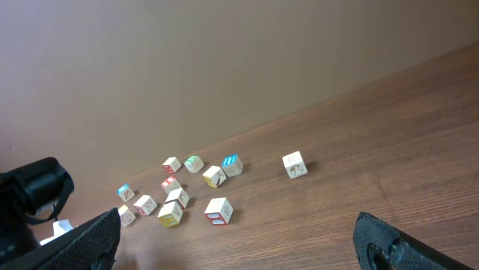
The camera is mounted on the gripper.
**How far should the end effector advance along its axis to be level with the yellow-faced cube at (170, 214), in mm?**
255 mm

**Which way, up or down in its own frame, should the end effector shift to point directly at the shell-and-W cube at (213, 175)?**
down

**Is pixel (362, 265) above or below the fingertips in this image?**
below

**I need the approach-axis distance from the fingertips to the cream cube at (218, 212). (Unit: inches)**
8.3 in

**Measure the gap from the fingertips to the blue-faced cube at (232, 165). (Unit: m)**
0.380 m

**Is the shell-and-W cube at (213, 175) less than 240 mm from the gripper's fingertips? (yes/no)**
no

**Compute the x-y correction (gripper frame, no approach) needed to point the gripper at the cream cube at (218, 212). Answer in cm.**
left 2.9 cm and down 18.7 cm

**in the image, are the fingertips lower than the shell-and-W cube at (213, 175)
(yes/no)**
yes

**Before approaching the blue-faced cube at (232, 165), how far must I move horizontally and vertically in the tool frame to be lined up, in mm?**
left 12 mm and down 180 mm

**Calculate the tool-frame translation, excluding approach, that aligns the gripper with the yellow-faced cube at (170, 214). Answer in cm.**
left 11.9 cm and down 23.1 cm

